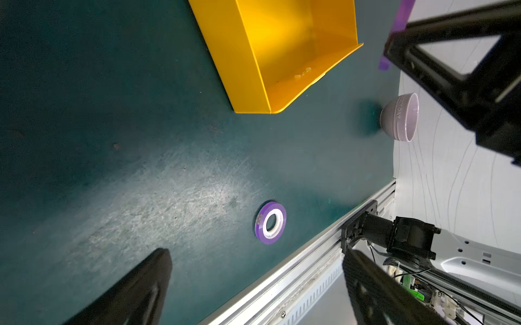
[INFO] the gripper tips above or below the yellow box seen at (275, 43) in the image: Below.
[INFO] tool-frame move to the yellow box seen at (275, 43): 0.020 metres right, 0.104 metres up and 0.191 metres forward.
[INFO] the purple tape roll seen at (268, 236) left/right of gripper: Right.
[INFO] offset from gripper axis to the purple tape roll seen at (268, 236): 0.013 metres right and 0.115 metres down.
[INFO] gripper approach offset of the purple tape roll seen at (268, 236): 0.115 metres.
